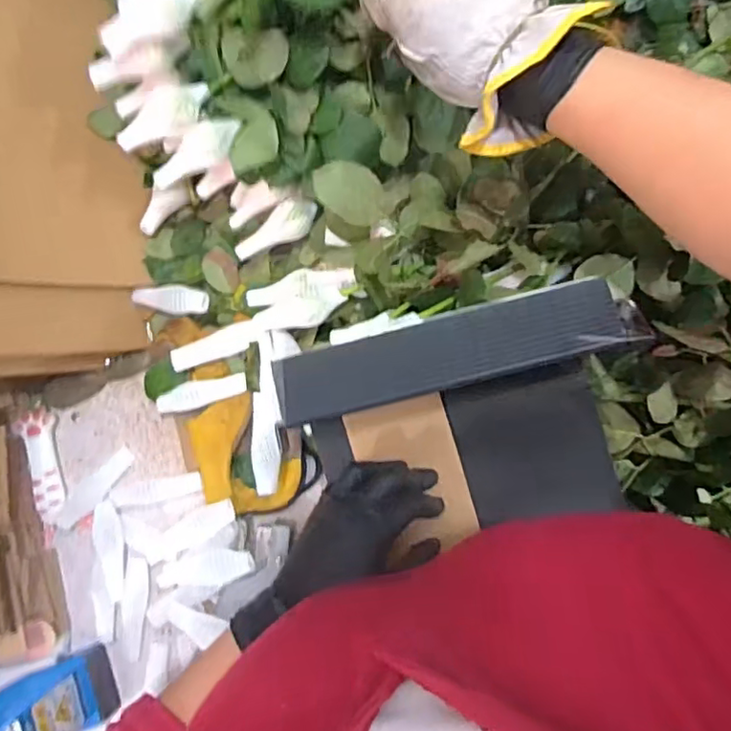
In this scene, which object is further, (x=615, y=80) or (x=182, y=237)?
(x=182, y=237)

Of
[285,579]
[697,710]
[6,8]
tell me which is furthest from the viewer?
[6,8]

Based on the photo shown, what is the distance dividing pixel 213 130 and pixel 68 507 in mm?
378

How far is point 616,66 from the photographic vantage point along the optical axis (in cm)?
32.4

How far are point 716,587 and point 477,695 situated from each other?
9.7 centimetres

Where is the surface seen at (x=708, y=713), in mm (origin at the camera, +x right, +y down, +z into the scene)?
(105, 105, 197)

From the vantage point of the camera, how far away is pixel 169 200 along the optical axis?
581 millimetres

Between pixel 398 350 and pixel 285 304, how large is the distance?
6.19 inches

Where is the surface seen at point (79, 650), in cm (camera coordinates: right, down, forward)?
(-26.0, 25.6, 58.7)

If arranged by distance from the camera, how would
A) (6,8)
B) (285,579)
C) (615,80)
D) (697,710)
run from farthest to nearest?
(6,8) → (285,579) → (615,80) → (697,710)

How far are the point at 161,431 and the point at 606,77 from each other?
0.485 metres

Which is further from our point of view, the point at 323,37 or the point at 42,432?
the point at 42,432

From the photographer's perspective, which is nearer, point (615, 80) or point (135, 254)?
point (615, 80)

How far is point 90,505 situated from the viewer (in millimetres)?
596

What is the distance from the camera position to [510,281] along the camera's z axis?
48.0 centimetres

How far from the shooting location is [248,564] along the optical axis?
55.2 cm

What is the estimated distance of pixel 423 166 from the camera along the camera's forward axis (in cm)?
52.0

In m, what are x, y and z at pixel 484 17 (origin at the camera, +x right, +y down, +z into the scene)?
(0.072, -0.210, 0.351)

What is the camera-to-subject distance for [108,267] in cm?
57.2

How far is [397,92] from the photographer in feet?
1.597

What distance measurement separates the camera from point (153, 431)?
60.5 centimetres

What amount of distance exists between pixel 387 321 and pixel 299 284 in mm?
91

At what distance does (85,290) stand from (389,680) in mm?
446
